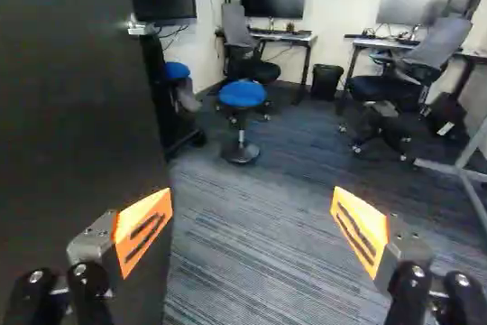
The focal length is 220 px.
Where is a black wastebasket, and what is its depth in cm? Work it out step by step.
Location: (326, 74)
Edge pixels: (325, 99), (328, 65)
Size in pixels = √((328 − 325)² + (99 − 65)²) = 34 px
Real size ≈ 42.4 cm
Depth = focal length × real size / size in pixels = 220 × 42.4 / 34 = 274.4 cm
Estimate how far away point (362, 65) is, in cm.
269.9
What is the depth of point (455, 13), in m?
1.495
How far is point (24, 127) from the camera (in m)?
0.311
